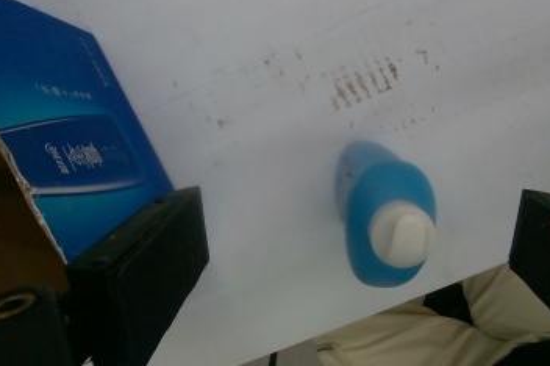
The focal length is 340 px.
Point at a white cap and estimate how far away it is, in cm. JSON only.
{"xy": [402, 229], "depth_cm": 15.9}
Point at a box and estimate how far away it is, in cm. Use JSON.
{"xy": [78, 171], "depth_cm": 22.7}
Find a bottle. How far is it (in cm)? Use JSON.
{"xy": [385, 193], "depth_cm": 18.3}
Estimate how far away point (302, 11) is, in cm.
32.5
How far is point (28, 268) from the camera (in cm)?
26.7
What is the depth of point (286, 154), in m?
0.347
